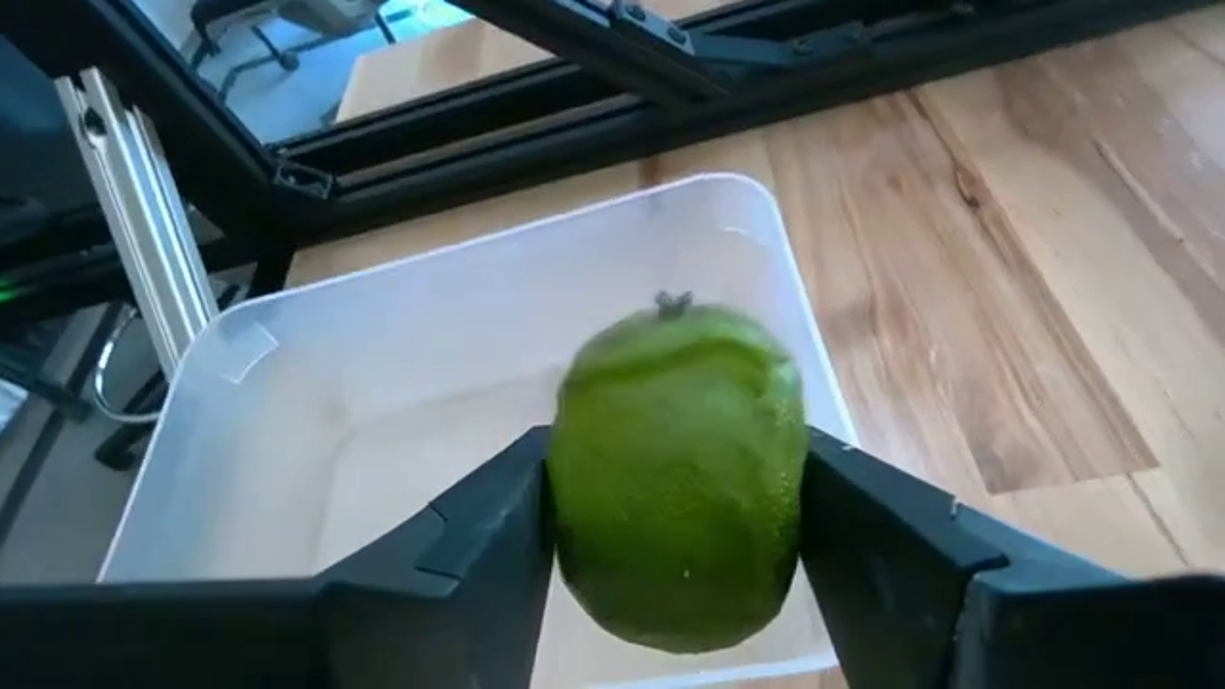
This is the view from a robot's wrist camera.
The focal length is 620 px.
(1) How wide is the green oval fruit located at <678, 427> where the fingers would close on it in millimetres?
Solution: 36 mm
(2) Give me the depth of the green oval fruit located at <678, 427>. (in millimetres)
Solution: 85 mm
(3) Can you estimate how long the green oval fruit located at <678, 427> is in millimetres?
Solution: 52 mm
